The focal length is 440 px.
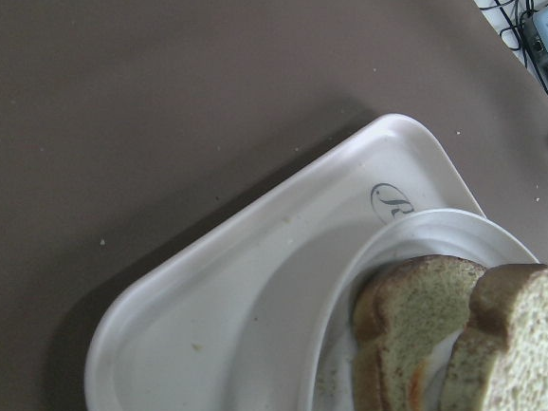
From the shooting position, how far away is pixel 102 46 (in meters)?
0.182

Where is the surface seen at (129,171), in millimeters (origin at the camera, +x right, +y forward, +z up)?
(-56, 172, 13)

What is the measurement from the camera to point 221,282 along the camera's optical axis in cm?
17.5

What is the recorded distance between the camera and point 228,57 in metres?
0.214

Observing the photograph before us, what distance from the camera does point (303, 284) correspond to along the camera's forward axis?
19.4 cm

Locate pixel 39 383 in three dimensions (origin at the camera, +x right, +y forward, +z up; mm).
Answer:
(-73, 136, -55)

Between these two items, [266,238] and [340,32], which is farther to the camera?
[340,32]

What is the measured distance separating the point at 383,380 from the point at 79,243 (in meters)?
0.127

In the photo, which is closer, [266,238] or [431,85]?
[266,238]

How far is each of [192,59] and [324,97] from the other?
75 mm

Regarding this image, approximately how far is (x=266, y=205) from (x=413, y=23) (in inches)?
7.90

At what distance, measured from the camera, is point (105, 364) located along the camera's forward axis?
13.8 centimetres

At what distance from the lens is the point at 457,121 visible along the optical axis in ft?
0.984

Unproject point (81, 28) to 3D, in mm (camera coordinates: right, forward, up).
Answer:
(-77, 179, 71)

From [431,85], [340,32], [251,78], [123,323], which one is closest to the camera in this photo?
[123,323]

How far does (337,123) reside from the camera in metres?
0.239

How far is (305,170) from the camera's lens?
20.2 cm

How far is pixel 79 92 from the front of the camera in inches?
6.73

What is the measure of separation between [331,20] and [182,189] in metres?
0.150

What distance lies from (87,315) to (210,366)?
47 millimetres

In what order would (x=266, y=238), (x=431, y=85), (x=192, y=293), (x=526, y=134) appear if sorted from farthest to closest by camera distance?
(x=526, y=134), (x=431, y=85), (x=266, y=238), (x=192, y=293)

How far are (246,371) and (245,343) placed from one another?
0.011 m

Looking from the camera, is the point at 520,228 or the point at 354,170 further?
the point at 520,228
